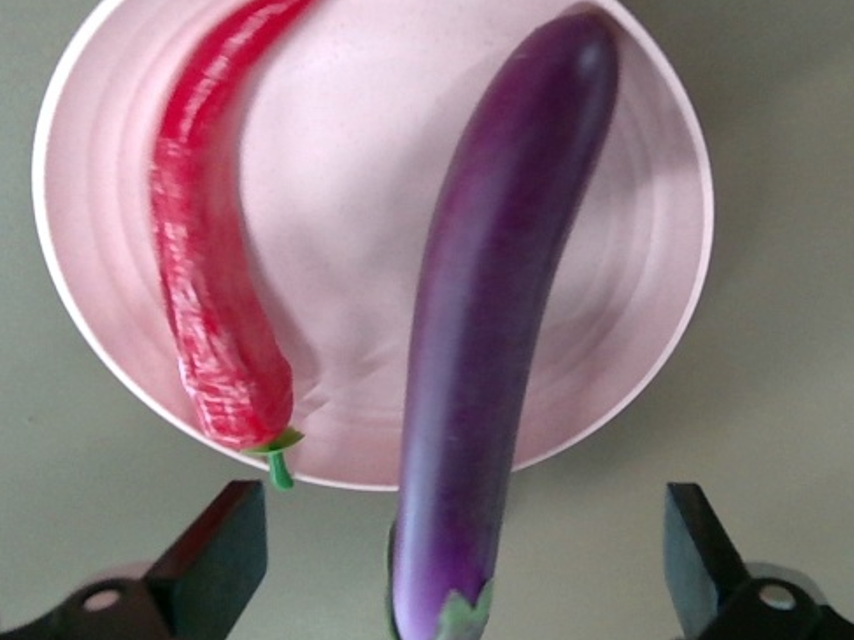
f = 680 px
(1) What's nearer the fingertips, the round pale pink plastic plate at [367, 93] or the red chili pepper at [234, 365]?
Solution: The red chili pepper.
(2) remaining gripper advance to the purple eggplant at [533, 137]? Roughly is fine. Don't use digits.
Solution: One centimetre.
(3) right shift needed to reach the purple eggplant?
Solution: Yes.
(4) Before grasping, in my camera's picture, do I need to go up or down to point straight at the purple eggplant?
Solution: Up.
